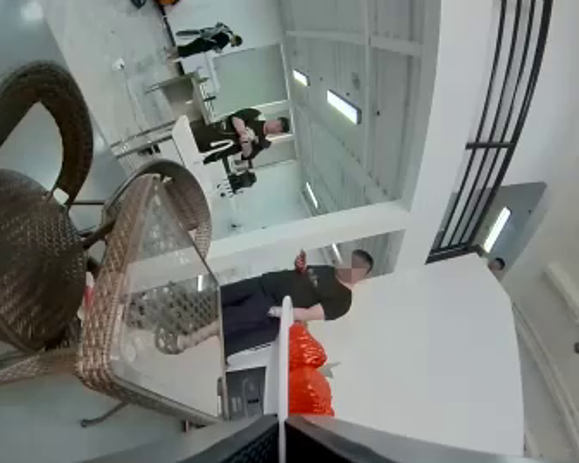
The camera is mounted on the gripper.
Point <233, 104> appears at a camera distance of 5.69 m.
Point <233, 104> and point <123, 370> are 6.27 m apart.
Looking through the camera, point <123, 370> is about 0.34 m away.
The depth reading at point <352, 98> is 3.50 m.
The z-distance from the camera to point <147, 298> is 0.51 m.
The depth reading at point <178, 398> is 0.47 m.
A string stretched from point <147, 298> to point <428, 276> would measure 3.17 m.
